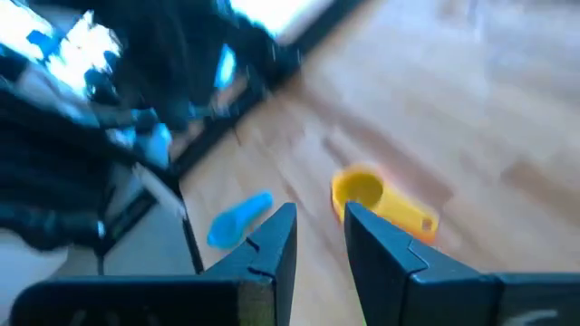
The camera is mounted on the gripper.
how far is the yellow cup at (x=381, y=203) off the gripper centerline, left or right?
9.4 cm to the right.

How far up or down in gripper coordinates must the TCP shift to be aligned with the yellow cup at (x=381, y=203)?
11.6 cm down.

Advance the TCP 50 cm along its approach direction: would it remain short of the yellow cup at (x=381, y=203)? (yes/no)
No.

